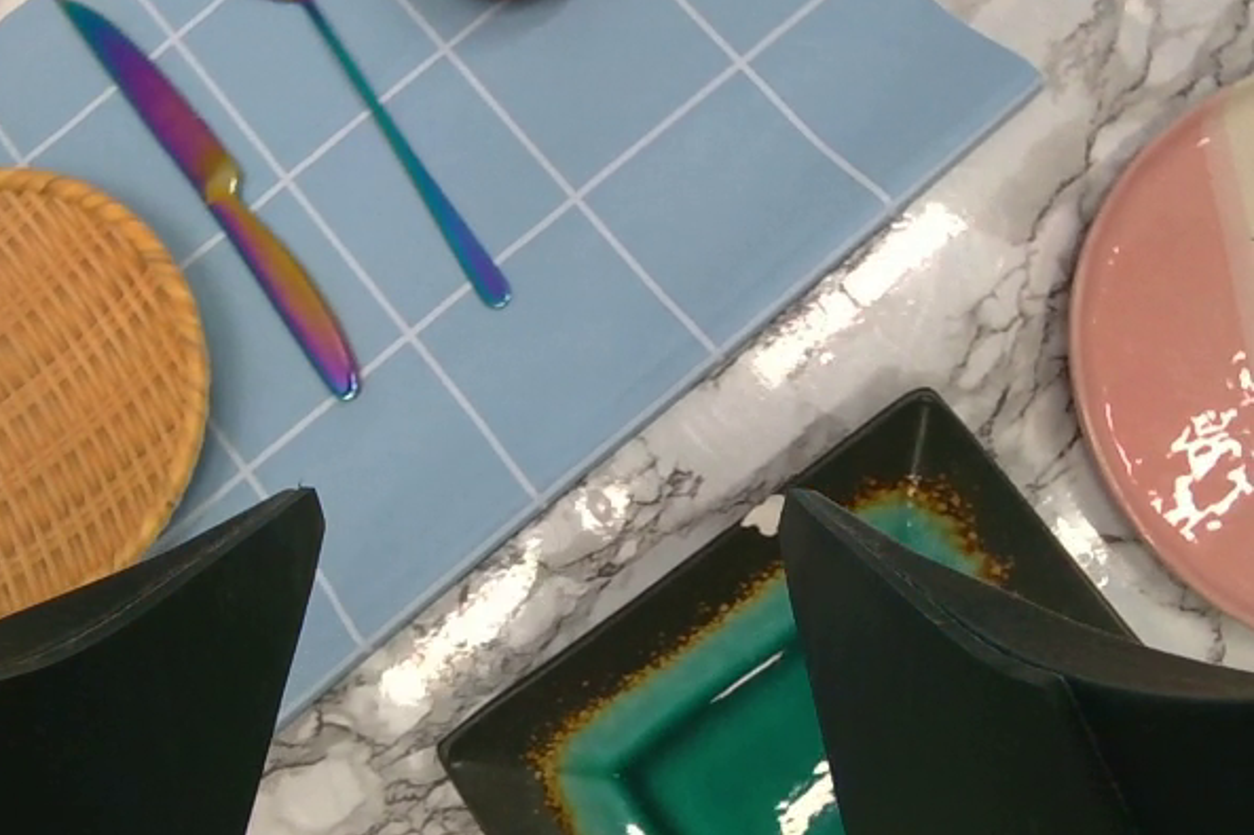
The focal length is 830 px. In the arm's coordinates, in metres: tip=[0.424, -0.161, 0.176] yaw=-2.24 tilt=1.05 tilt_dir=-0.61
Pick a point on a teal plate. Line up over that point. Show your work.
Teal plate: pixel (650, 770)
Spot straight below the gripper: (608, 533)
Error right in the picture ≈ 0.015 m
Error up in the picture ≈ -0.080 m
Picture right, in the arm's axes = (cos(yaw), sin(yaw)) = (cos(-2.24), sin(-2.24)) = (-0.620, -0.784)
Picture up, in the arm's axes = (-sin(yaw), cos(yaw)) = (0.784, -0.620)
Move = error right * picture right + error up * picture up = 0.015 * (-0.620, -0.784) + (-0.080) * (0.784, -0.620) = (-0.072, 0.038) m
New position = tip + move = (0.424, -0.161) + (-0.072, 0.038) = (0.352, -0.123) m
Distance to move = sqrt((-0.072)^2 + 0.038^2) = 0.081 m
Lined up to begin with (within 0.02 m)? 0.081 >= 0.02, so no
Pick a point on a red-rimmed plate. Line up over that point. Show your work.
Red-rimmed plate: pixel (1162, 303)
Spot straight below the gripper: (608, 533)
Error right in the picture ≈ 0.194 m
Error up in the picture ≈ 0.077 m
Picture right, in the arm's axes = (cos(yaw), sin(yaw)) = (cos(-2.24), sin(-2.24)) = (-0.620, -0.784)
Picture up, in the arm's axes = (-sin(yaw), cos(yaw)) = (0.784, -0.620)
Move = error right * picture right + error up * picture up = 0.194 * (-0.620, -0.784) + 0.077 * (0.784, -0.620) = (-0.060, -0.200) m
New position = tip + move = (0.424, -0.161) + (-0.060, -0.200) = (0.364, -0.361) m
Distance to move = sqrt((-0.060)^2 + (-0.200)^2) = 0.209 m
Lined up to begin with (within 0.02 m)? 0.209 >= 0.02, so no
